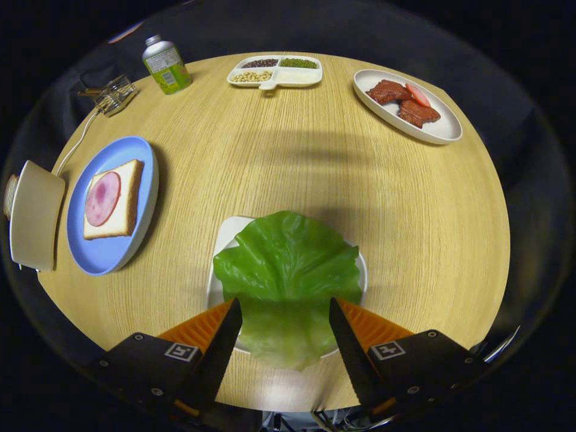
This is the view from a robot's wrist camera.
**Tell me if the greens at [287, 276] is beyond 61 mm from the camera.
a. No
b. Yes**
b.

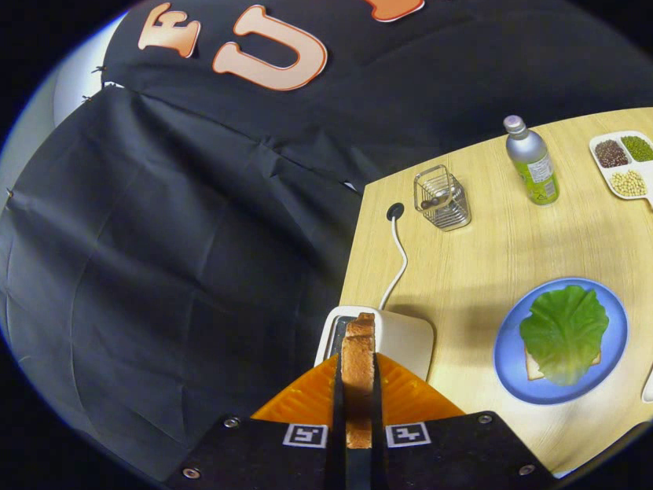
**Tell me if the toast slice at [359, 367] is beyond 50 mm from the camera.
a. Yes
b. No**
a.

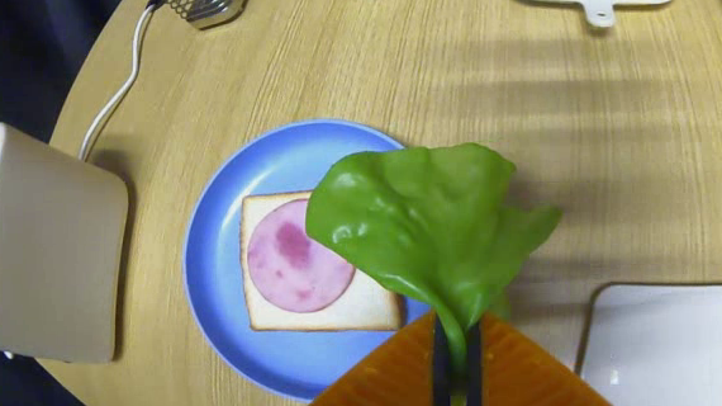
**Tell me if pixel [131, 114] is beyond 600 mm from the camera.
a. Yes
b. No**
b.

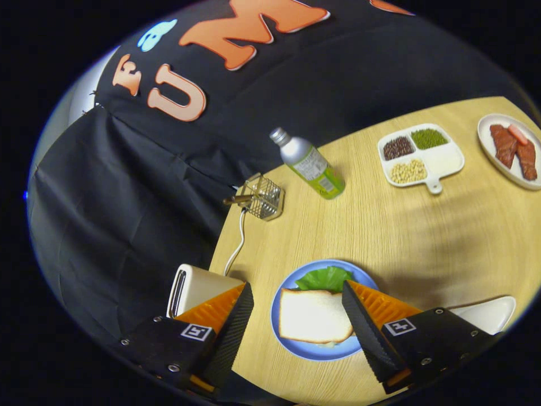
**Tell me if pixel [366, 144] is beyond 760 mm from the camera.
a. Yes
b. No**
b.

